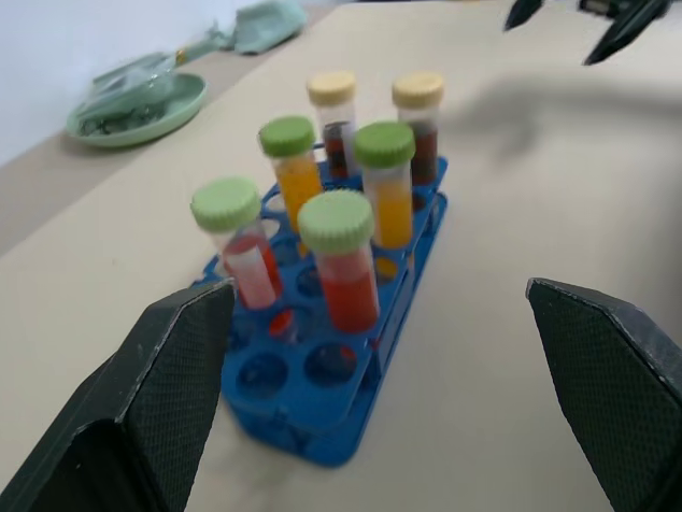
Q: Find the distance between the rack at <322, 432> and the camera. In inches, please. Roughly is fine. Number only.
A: 8
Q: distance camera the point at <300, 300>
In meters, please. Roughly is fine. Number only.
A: 0.25
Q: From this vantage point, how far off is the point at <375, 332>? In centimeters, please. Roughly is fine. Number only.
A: 22
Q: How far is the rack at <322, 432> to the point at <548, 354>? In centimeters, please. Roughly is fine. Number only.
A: 13
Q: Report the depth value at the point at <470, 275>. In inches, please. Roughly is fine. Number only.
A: 12
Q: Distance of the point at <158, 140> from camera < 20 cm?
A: Nope
